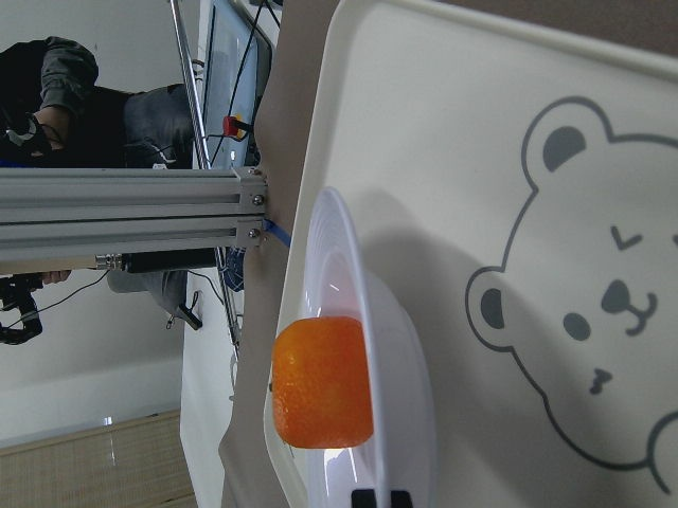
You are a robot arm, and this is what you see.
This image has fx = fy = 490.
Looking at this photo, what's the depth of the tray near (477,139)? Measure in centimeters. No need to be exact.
Roughly 21 cm
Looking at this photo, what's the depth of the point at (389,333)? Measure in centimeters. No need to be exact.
Roughly 17 cm
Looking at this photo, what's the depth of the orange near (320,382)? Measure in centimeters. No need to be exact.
Roughly 20 cm
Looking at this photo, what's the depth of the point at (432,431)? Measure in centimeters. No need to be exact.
Roughly 17 cm
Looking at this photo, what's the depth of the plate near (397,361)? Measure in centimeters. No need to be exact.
Roughly 17 cm
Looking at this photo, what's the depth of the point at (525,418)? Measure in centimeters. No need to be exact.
Roughly 19 cm
